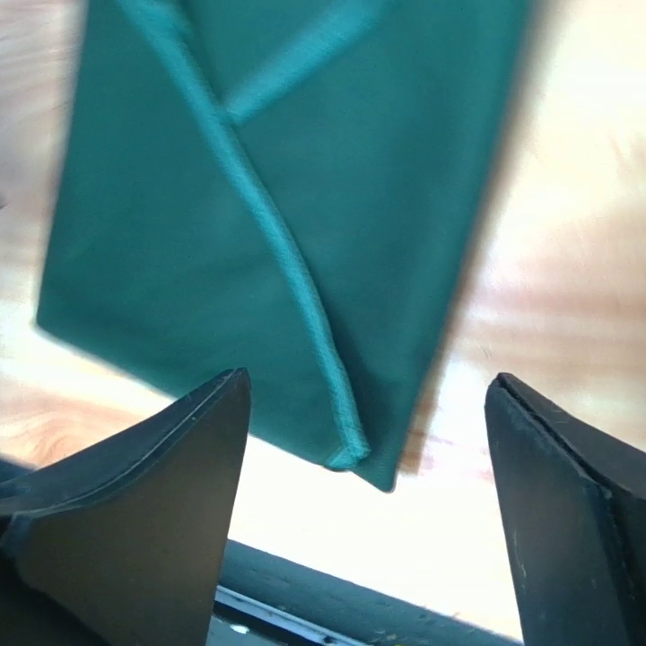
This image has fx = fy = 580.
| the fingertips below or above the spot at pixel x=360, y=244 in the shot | below |
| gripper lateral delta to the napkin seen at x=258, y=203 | left: 5cm |
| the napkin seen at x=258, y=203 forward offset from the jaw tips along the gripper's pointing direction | 12cm |
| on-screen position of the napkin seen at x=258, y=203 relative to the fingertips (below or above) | above |
